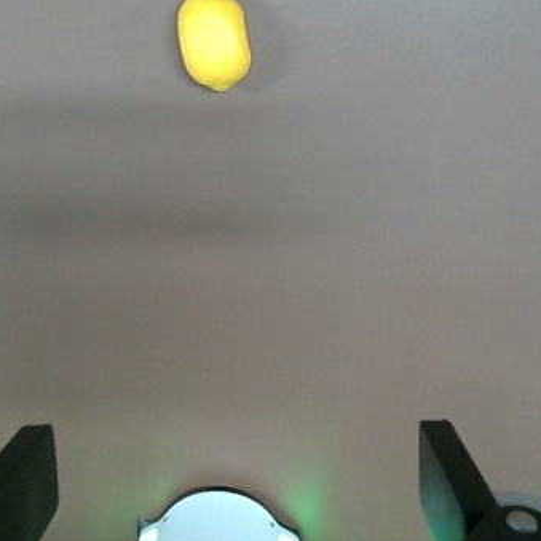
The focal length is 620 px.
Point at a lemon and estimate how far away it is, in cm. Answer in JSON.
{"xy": [209, 18], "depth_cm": 50.2}
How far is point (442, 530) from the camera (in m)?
0.128
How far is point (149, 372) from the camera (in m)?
0.663
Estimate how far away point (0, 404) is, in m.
0.681
